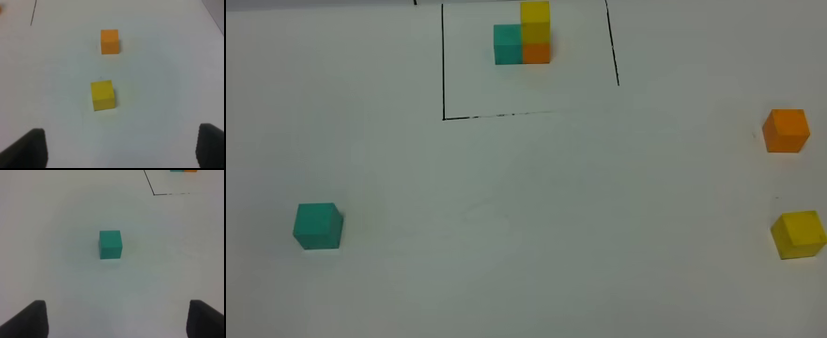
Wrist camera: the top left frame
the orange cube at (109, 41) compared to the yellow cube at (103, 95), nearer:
The yellow cube
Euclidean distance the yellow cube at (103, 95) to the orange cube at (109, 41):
6 inches
